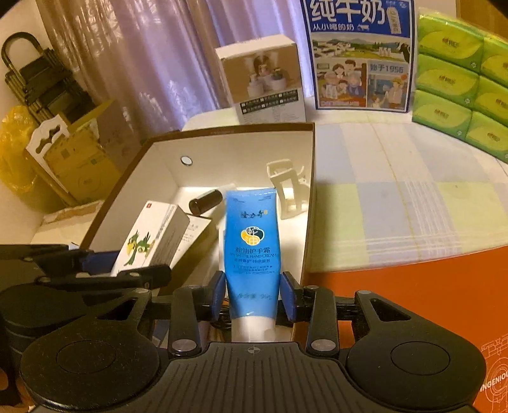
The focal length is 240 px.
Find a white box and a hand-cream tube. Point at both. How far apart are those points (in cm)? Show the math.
White box: at (260, 71), depth ≈ 34.5 cm
Hand-cream tube: at (251, 240), depth ≈ 16.2 cm
Difference across the image ≈ 26.5 cm
Depth difference = 34.5 - 16.2 = 18.3 cm
Straight-line distance = √(difference across the image² + depth difference²) = √(26.5² + 18.3²) = 32.2 cm
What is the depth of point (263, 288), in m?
0.14
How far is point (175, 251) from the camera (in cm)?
20.0
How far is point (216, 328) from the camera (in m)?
0.23
